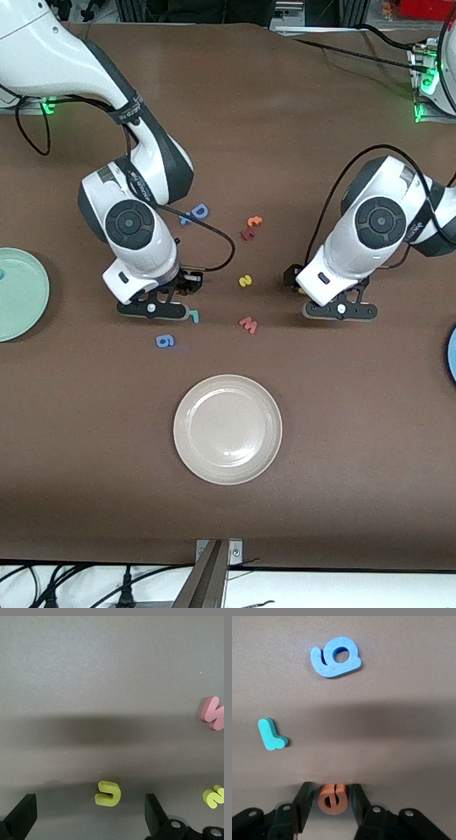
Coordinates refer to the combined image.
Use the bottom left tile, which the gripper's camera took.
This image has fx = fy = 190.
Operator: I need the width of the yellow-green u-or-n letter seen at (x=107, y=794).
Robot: 2.3 cm
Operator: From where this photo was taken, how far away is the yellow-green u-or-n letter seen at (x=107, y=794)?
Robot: 19.1 cm
